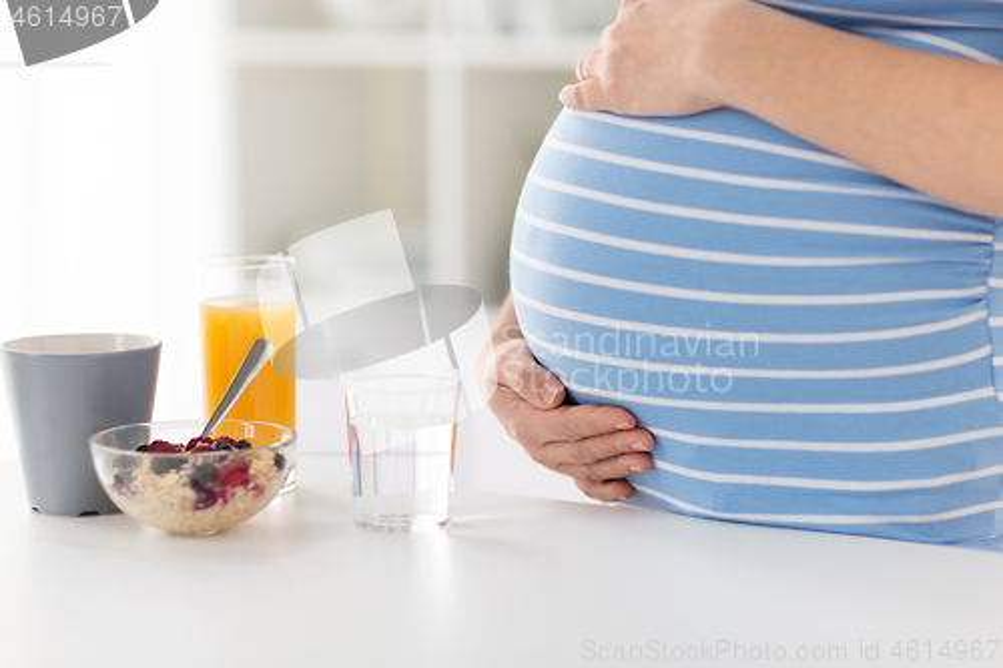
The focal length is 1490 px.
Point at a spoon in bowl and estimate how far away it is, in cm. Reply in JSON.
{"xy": [241, 382], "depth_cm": 91.8}
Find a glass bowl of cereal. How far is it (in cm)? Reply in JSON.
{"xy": [193, 472], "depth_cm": 83.2}
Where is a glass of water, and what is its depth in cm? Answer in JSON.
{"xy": [402, 450], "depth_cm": 85.3}
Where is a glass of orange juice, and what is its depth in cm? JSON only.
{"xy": [247, 321], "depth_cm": 93.9}
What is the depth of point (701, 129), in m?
0.921
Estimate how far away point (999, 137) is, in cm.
82.7
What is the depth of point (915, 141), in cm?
84.7
